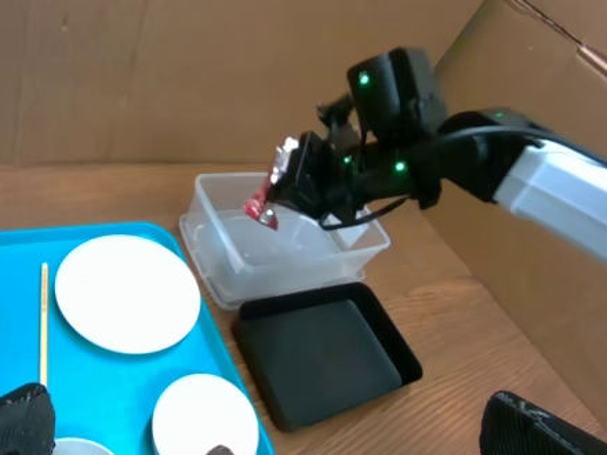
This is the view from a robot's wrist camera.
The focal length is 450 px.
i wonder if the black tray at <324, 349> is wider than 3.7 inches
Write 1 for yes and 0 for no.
1

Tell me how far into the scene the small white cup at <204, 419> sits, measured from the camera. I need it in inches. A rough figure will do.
Somewhere near 20 inches.

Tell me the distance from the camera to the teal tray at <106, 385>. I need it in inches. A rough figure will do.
It's about 20 inches away.

